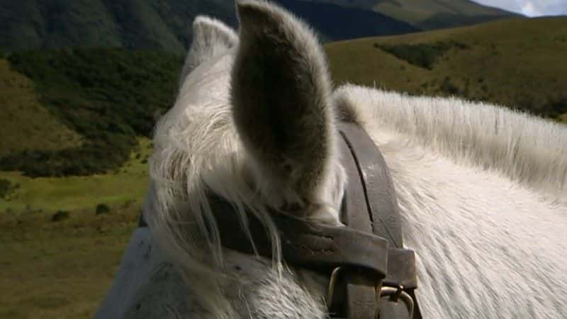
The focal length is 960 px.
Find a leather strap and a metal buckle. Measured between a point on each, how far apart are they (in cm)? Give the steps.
Leather strap: at (302, 241), depth ≈ 77.7 cm
Metal buckle: at (332, 286), depth ≈ 77.6 cm
Offset in the image plane ≈ 4.3 cm
Depth offset = 77.7 - 77.6 = 0.1 cm
Straight-line distance = sqrt(offset in the image plane^2 + depth offset^2) = sqrt(4.3^2 + 0.1^2) = 4.3 cm
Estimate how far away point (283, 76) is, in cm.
72.7
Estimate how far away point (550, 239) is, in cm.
91.4
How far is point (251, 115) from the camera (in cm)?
74.0
